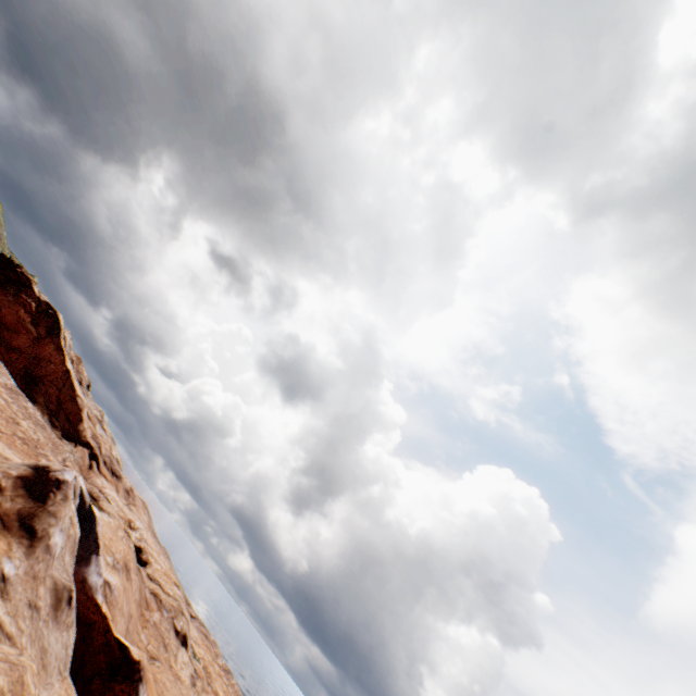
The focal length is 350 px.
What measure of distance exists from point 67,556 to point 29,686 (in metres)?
10.7

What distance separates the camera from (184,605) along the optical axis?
3666 centimetres

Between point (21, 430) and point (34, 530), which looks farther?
point (21, 430)

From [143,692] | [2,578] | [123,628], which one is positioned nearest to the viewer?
[2,578]

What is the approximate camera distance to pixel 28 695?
11297mm

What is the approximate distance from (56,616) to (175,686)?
16910 mm

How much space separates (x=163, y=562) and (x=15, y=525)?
4032 centimetres

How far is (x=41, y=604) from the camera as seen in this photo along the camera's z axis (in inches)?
634

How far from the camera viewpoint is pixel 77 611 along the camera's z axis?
21766mm

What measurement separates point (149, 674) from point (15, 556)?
13270 millimetres

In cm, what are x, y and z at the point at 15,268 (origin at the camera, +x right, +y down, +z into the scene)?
(-4144, -997, 4341)

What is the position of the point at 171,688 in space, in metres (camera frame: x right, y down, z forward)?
(-13.40, 25.85, 26.39)

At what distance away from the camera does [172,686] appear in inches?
1054

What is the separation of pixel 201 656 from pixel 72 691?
130 ft

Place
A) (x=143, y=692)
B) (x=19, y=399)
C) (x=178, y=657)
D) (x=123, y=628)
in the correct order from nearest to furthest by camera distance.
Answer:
(x=143, y=692)
(x=123, y=628)
(x=19, y=399)
(x=178, y=657)

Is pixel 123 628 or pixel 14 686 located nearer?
pixel 14 686

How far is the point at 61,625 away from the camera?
1720 centimetres

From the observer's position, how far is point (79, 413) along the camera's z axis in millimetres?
44156

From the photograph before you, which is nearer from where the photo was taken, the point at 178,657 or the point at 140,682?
the point at 140,682

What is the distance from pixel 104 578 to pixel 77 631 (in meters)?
2.93

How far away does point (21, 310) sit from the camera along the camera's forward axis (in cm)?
4162

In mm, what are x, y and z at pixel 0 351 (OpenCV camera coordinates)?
(-38471, 421, 38531)

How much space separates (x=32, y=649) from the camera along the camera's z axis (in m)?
14.6
